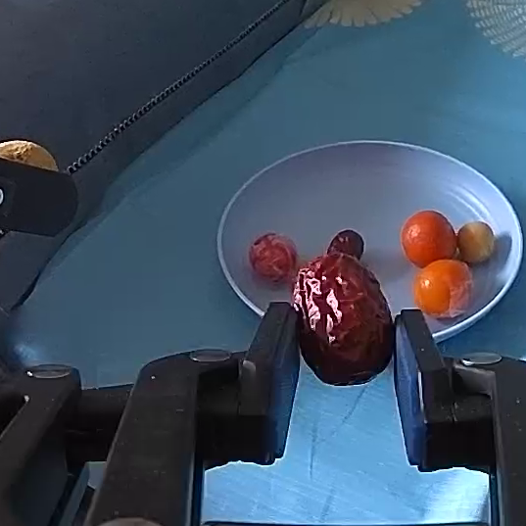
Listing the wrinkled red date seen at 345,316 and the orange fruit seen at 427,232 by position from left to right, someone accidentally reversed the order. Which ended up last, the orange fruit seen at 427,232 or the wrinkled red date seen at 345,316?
the wrinkled red date
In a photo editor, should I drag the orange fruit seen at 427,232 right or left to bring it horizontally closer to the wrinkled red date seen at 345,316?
left
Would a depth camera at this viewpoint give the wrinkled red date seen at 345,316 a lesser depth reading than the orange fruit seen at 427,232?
yes
